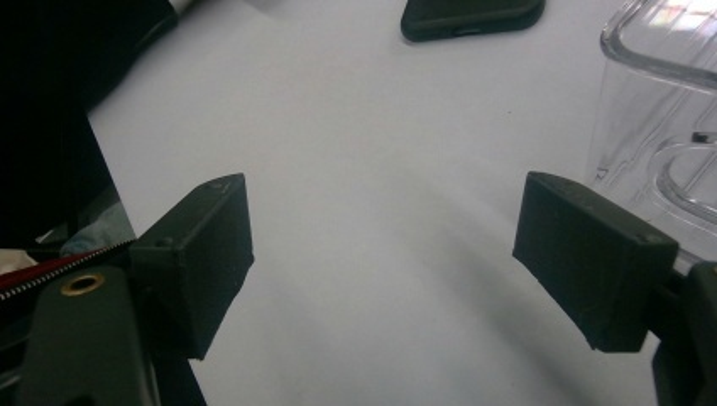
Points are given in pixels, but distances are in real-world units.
Query: Report the point-to-point distance between the spot at pixel (x=173, y=17) and the spot at pixel (x=477, y=73).
Result: About 33.2 centimetres.
Query: Report the point-to-point distance between the spot at pixel (x=636, y=291) and the spot at pixel (x=521, y=22).
Result: About 16.4 centimetres.
Query: Report the point-to-point distance between the spot at pixel (x=146, y=88) and the spot at pixel (x=418, y=136).
Result: About 27.1 centimetres.
Query: I'd like the distance from the camera to the spot at pixel (x=173, y=17).
Result: About 37.1 centimetres.
Query: Distance of the spot at pixel (x=636, y=291) from the lens?
Result: About 6.9 centimetres.
Query: From this vantage point, how far off is the spot at pixel (x=521, y=22)?
Result: About 18.8 centimetres.
